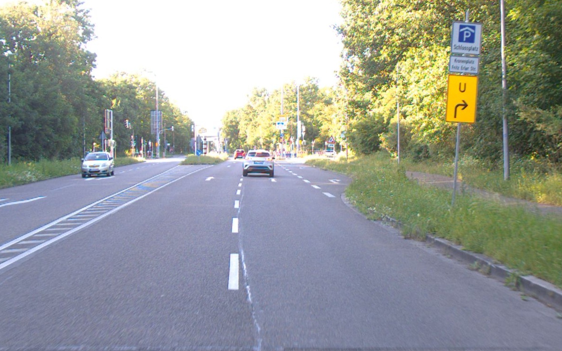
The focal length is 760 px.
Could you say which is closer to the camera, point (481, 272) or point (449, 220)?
point (481, 272)

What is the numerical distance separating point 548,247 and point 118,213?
11196mm

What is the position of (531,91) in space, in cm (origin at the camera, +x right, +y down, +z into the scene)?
(811, -258, 2451)

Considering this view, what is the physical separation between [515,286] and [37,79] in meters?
69.1

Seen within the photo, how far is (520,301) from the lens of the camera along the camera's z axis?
8.03 meters

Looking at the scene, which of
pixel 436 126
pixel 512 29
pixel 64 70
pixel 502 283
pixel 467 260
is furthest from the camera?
pixel 64 70

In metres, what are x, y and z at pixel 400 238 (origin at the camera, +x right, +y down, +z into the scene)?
(2.16, 1.08, 13.79)

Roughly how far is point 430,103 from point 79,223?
34.6 m

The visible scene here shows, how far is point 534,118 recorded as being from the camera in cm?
2258

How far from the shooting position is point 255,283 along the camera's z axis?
874 centimetres

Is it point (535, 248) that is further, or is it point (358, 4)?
point (358, 4)

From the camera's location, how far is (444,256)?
38.1 feet

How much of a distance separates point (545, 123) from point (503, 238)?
12978 millimetres

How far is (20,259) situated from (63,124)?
67273mm

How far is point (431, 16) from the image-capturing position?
3160 cm

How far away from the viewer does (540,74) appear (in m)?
23.0

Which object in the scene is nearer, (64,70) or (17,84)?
(17,84)

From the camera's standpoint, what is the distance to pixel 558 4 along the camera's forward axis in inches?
965

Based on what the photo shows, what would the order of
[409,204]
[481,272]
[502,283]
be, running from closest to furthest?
[502,283] → [481,272] → [409,204]

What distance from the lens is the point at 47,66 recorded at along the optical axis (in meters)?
70.3

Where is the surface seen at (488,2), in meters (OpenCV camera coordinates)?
(8.42, -6.71, 30.66)

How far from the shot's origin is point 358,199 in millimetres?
21572

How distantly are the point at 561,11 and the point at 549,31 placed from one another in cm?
69
